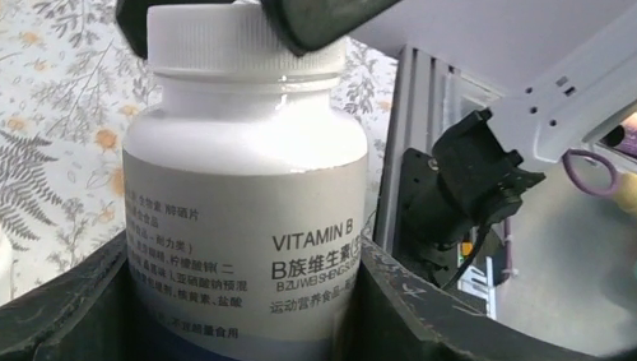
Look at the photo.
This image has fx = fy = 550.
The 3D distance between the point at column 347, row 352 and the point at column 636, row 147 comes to 88 cm.
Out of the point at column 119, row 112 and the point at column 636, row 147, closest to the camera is the point at column 119, row 112.
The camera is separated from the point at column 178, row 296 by 10 cm.
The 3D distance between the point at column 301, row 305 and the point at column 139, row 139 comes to 4 cm.
